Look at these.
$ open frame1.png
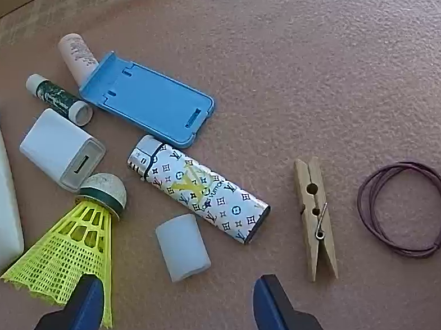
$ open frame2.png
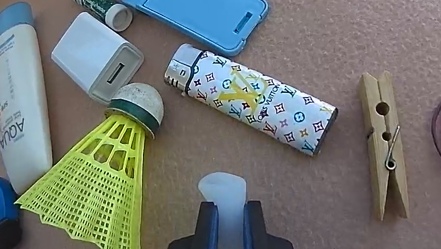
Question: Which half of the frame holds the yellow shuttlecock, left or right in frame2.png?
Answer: left

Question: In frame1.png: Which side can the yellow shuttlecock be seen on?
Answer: left

